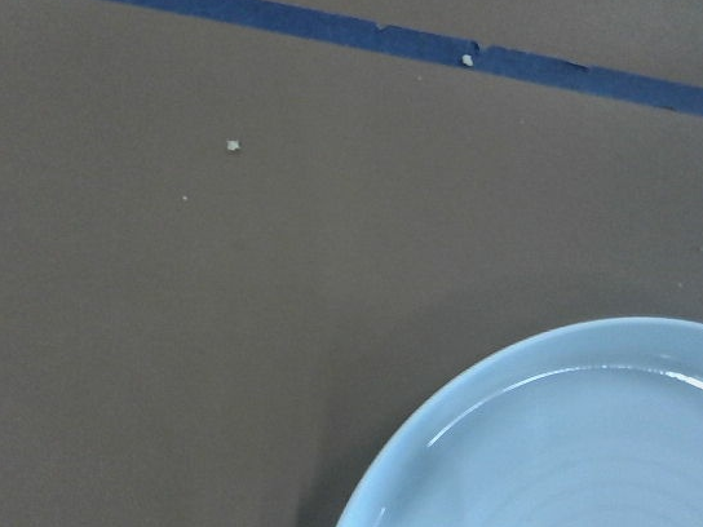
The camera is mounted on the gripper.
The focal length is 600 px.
How much distance lies between the point at 401,363 and the point at 133,8, point to point in inches? No need to be exact. About 5 inches.
Estimate the camera's range to the point at 193,100. Give it in inches. No need to be exact. I'd estimate 7 inches.
From the camera, how far is the point at 288,101 in inches? No need to be exact. Around 7 inches.
10 inches: is the point at 570,363 farther than that from the camera? Yes or no? no
What's the depth of the point at 292,398 in this frame in inches? No need to be exact. Maybe 7 inches.
Determine the distance from the point at 193,100 to the point at 570,363. Give it in inches. No need to be exact. roughly 5 inches
